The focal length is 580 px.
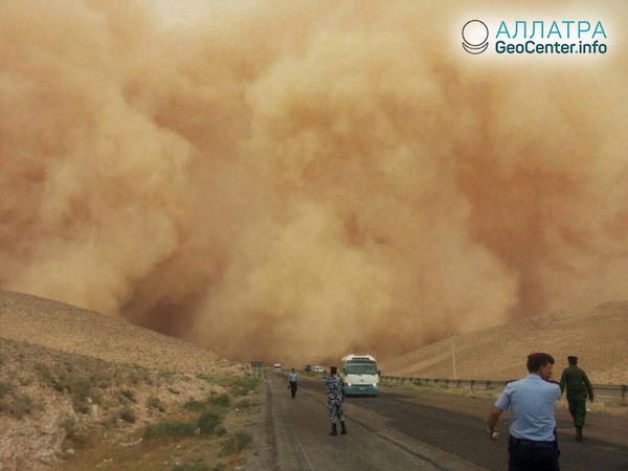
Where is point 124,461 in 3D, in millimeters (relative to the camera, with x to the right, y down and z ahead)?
(-4165, 4946, 12703)

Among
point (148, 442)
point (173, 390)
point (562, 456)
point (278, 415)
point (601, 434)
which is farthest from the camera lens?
point (173, 390)

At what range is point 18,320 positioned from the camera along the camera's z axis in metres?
52.3

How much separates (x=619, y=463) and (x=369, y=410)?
38.4 feet

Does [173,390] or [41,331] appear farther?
[41,331]

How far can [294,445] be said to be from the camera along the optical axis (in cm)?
1152

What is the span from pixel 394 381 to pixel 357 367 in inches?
1110

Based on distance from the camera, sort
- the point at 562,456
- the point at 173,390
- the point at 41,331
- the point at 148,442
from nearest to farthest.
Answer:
1. the point at 562,456
2. the point at 148,442
3. the point at 173,390
4. the point at 41,331

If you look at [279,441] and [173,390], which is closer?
[279,441]

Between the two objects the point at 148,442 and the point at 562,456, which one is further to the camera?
the point at 148,442

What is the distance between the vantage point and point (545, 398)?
4.55 m

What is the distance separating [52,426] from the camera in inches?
578

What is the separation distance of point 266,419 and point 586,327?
51.2m

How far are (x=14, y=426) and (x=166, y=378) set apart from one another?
1580 cm

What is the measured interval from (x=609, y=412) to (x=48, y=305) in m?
55.8

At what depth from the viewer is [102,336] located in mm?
55406

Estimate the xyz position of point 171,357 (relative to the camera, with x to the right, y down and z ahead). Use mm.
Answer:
(-13417, 11451, 54406)

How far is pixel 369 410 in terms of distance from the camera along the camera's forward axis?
19.9 metres

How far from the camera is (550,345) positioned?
5834 centimetres

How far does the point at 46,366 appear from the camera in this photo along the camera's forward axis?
1938 cm

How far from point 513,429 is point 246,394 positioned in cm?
2894

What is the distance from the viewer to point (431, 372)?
230ft

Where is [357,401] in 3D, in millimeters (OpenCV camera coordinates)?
(1898, 7248, 25312)
